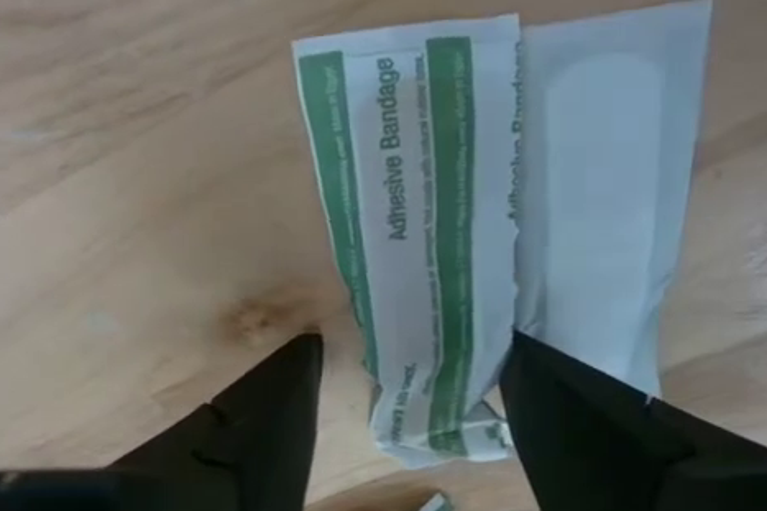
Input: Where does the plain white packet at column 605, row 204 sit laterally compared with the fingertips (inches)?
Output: 1.2 inches right
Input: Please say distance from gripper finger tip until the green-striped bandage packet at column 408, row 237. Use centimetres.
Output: Approximately 3.1 centimetres
